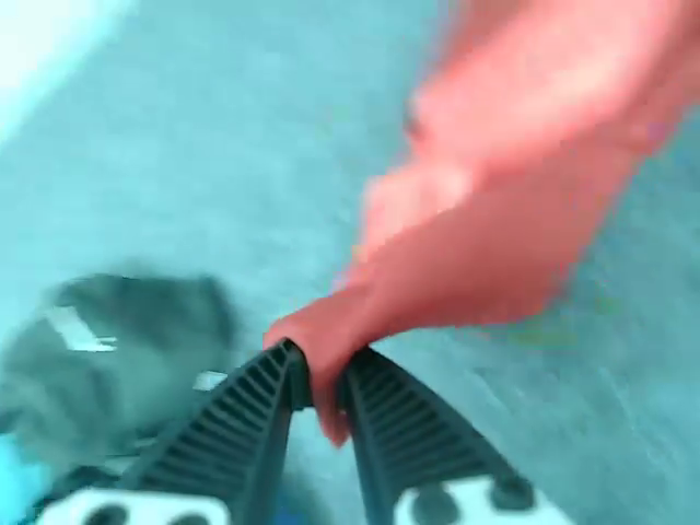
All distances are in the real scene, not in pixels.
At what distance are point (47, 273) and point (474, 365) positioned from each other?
1.037 ft

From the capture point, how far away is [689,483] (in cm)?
24.1

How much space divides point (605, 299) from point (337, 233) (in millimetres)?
157

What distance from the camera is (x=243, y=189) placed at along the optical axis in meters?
0.336

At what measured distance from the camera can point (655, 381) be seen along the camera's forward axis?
25.2 centimetres

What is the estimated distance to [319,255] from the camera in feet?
1.031

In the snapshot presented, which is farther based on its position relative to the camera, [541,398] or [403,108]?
[403,108]

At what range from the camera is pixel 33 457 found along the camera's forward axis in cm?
27.6

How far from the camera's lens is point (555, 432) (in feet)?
0.859

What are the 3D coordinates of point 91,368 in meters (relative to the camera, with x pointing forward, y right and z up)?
(0.295, -0.153, -0.062)

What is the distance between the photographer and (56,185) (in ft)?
1.251

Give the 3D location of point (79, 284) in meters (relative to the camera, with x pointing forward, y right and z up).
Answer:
(0.322, -0.174, -0.014)

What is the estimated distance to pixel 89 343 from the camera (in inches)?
11.65

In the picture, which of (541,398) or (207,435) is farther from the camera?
(541,398)

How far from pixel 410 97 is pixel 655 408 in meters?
0.220

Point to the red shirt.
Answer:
(492,219)

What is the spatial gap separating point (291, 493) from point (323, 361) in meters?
0.211

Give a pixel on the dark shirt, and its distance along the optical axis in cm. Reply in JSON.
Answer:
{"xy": [121, 329], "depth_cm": 29.1}

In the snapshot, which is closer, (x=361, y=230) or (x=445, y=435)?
(x=445, y=435)
